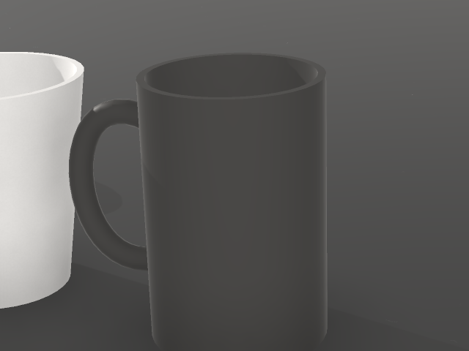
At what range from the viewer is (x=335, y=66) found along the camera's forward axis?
2.747 feet

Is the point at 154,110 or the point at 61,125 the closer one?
the point at 154,110

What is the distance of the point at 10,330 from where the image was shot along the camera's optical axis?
0.440m

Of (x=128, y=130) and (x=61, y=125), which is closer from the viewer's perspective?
(x=61, y=125)

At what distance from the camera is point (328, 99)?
75.0 centimetres

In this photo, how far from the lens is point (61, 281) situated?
475mm

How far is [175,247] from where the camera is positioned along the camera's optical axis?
39.6 centimetres

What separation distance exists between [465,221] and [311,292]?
0.152 meters

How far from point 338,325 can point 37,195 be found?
0.432 feet

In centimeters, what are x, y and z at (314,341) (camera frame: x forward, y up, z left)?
(41.7, -6.3, -3.0)

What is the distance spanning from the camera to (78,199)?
44.0 cm

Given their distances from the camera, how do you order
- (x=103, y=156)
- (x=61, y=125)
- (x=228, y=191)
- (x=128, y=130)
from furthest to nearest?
1. (x=128, y=130)
2. (x=103, y=156)
3. (x=61, y=125)
4. (x=228, y=191)

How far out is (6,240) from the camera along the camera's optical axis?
1.463 ft

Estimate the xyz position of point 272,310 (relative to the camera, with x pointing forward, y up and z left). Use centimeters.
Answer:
(39.8, -4.9, -1.4)

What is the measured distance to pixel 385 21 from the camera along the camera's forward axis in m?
0.992

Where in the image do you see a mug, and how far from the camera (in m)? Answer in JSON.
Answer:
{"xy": [223, 199], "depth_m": 0.382}

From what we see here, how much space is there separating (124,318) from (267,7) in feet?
2.195

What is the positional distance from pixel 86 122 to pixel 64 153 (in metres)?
0.029
